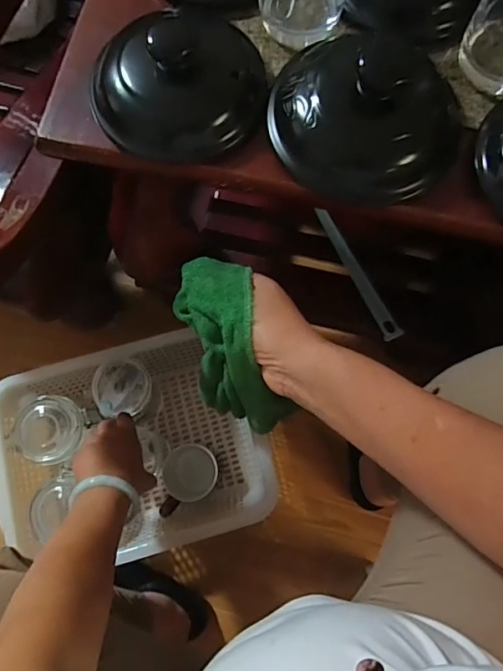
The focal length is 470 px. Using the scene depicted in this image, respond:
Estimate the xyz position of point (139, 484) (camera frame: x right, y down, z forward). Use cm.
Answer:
(-14.1, 18.8, 59.3)

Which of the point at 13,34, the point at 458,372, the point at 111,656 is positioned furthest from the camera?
the point at 13,34

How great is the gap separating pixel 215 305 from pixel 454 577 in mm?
294

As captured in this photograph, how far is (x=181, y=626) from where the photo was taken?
643 mm

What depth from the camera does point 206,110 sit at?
0.355 meters

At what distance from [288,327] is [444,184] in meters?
0.162

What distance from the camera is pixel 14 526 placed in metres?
0.668

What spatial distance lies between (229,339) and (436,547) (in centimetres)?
25.2

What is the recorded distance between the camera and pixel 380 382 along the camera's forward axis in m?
0.320

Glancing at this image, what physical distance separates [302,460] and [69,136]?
601 millimetres

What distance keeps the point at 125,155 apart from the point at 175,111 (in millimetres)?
50

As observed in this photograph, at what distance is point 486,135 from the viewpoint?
0.338m

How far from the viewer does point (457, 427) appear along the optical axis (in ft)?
1.023

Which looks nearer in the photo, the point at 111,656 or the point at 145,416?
the point at 111,656

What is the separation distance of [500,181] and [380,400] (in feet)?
0.595

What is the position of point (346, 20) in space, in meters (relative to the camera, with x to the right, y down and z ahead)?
(0.075, -0.248, 0.369)

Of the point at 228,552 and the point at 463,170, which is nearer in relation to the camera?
the point at 463,170

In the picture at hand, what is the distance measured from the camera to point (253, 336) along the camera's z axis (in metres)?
0.341

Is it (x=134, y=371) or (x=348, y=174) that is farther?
(x=134, y=371)

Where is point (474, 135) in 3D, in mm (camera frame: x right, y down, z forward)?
(168, -151, 353)

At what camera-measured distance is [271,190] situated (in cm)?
35.2

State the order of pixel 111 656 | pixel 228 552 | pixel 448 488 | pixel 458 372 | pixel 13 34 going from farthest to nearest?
pixel 228 552 → pixel 13 34 → pixel 111 656 → pixel 458 372 → pixel 448 488

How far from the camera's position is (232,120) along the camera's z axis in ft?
1.175
